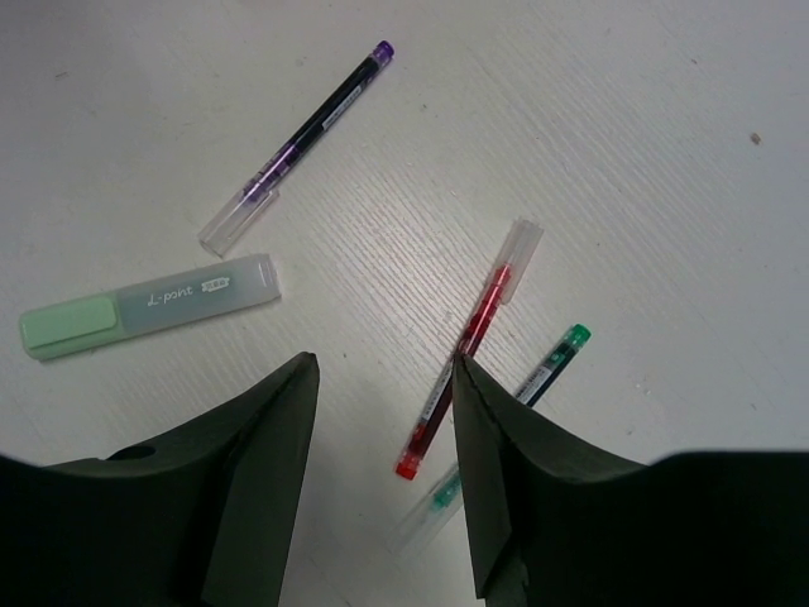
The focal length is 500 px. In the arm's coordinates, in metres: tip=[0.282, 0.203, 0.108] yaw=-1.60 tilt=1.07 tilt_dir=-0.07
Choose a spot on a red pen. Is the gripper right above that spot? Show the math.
Red pen: pixel (518, 249)
Where the gripper would land: (378, 379)
Error right in the image ~ 0.071 m
Error up in the image ~ 0.066 m
Image right, in the arm's axes = (cos(yaw), sin(yaw)) = (cos(-1.60), sin(-1.60)) = (-0.029, -1.000)
Image up, in the arm's axes = (-sin(yaw), cos(yaw)) = (1.000, -0.029)
Move = error right * image right + error up * image up = 0.071 * (-0.029, -1.000) + 0.066 * (1.000, -0.029) = (0.064, -0.073) m
Target = tip + move = (0.282, 0.203) + (0.064, -0.073) = (0.346, 0.130) m
Distance to move = sqrt(0.064**2 + (-0.073)**2) = 0.097 m
Lined up (within 0.02 m)? 0.097 >= 0.02, so no
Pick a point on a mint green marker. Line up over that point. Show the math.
Mint green marker: pixel (94, 321)
Where the gripper would land: (378, 379)
Error right in the image ~ -0.130 m
Error up in the image ~ 0.022 m
Image right, in the arm's axes = (cos(yaw), sin(yaw)) = (cos(-1.60), sin(-1.60)) = (-0.029, -1.000)
Image up, in the arm's axes = (-sin(yaw), cos(yaw)) = (1.000, -0.029)
Move = error right * image right + error up * image up = -0.130 * (-0.029, -1.000) + 0.022 * (1.000, -0.029) = (0.026, 0.129) m
Target = tip + move = (0.282, 0.203) + (0.026, 0.129) = (0.308, 0.332) m
Distance to move = sqrt(0.026**2 + 0.129**2) = 0.132 m
Lined up before moving (within 0.02 m)? 0.132 >= 0.02, so no
